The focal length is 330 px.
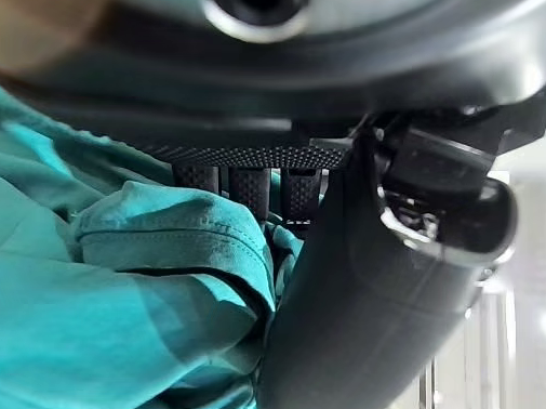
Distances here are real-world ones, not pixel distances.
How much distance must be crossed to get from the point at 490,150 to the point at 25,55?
8.7 cm

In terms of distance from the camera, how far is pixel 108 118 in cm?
6.9

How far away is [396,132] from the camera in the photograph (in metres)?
0.066

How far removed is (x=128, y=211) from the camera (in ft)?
0.302

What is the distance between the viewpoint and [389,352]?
0.232ft

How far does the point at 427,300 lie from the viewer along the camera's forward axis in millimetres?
63

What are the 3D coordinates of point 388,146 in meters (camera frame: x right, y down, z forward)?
(0.024, -0.012, 0.067)

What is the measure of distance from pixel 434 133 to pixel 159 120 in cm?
5.5

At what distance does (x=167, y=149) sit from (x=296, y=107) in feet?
0.123

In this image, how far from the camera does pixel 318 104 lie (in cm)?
6.2

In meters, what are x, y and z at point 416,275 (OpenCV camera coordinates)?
(0.028, 0.014, 0.062)

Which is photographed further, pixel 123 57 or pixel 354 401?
pixel 354 401

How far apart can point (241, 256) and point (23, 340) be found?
59 mm

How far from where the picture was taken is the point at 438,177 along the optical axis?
0.221ft

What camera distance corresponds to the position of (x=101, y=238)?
9.2 centimetres

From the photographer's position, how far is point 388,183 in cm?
7.0

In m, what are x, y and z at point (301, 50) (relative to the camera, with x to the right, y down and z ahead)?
(0.005, -0.024, 0.054)

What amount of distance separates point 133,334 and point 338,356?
0.162 feet
